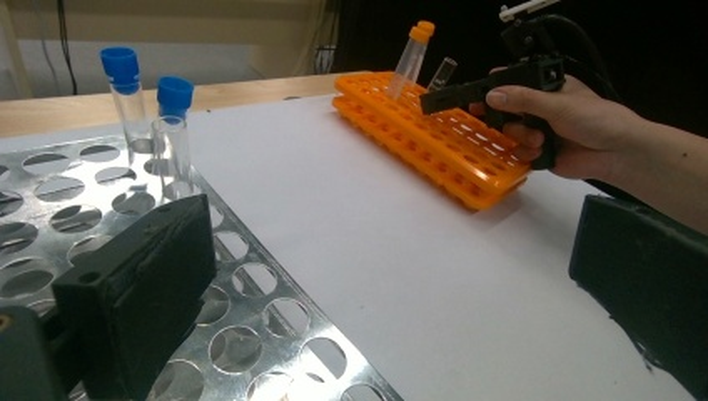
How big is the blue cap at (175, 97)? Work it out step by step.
Physical size ~ 1.9 cm
Edges: (175, 77), (175, 114)
Size in the image = 114 - 77 = 37 px
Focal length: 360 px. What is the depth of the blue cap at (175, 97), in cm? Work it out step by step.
Depth = focal length * physical size / size in the image = 360 * 1.9 / 37 = 18.5 cm
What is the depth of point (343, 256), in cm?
28.6
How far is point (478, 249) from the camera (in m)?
0.34
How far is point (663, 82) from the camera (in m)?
0.78
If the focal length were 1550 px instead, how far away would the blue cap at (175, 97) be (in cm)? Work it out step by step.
Depth = focal length * physical size / size in the image = 1550 * 1.9 / 37 = 79.6 cm
